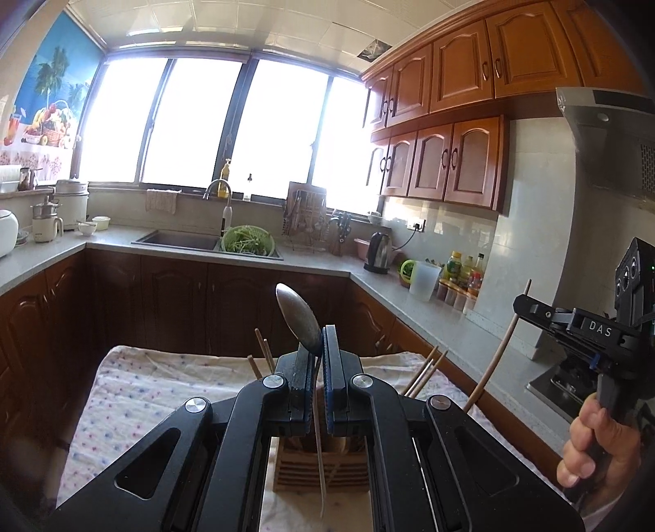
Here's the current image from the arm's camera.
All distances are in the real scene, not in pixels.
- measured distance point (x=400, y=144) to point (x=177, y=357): 1.58m
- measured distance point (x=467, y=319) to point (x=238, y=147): 1.77m
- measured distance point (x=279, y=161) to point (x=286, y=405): 1.88m
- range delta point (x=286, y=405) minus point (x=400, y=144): -1.32m
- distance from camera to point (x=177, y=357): 0.44m
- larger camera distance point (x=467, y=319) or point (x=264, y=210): point (x=264, y=210)
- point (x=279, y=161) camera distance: 1.74m
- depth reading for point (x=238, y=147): 1.63m
